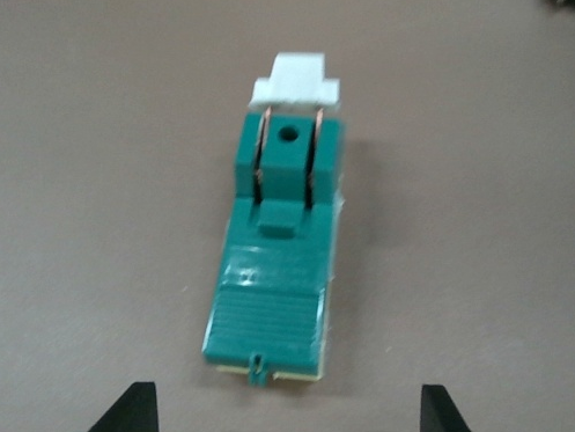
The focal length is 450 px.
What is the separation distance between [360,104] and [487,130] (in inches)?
2.87

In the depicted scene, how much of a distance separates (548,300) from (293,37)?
216 mm

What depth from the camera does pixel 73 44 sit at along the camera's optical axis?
306 mm

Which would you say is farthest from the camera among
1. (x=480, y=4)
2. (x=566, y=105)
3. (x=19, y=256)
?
(x=480, y=4)

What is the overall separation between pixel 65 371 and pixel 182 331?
0.171 feet

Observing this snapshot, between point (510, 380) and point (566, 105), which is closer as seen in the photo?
point (510, 380)

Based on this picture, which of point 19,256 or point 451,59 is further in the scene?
point 451,59

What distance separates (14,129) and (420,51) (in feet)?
0.810

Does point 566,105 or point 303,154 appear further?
point 566,105

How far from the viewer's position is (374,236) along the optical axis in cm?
21.7

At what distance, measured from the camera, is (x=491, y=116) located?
0.250 meters

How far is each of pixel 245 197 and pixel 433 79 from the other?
0.483 feet

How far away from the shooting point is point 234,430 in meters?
0.179

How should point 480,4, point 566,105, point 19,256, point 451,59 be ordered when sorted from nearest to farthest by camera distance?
point 19,256 → point 566,105 → point 451,59 → point 480,4

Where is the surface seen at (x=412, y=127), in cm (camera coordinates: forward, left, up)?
(25.0, -7.0, 4.9)

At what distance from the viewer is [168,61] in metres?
0.291

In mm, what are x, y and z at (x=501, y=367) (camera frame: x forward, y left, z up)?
(181, -91, -64)

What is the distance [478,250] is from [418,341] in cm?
5.5

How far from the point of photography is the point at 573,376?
0.176 meters

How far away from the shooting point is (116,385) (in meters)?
0.192

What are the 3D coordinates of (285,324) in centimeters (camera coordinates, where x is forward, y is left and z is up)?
(16.9, 0.1, -4.1)

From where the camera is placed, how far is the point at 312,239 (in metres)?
0.185

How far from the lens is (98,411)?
0.614 ft
